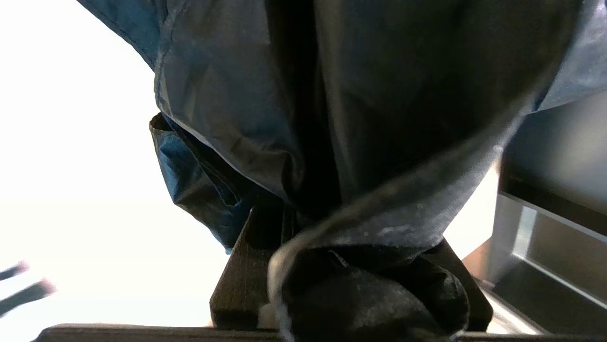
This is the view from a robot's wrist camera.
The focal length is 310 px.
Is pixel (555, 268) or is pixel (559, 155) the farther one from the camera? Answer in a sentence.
Out of pixel (555, 268) and pixel (559, 155), the one further from the camera is pixel (555, 268).
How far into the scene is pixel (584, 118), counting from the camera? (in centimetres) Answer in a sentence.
The picture puts pixel (584, 118) at a depth of 39.7 cm.
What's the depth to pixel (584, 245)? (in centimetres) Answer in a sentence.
Pixel (584, 245) has a depth from the camera of 57.3 cm.
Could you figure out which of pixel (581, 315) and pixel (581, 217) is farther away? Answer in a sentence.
Comparing pixel (581, 315) with pixel (581, 217), the object at greater depth is pixel (581, 315).
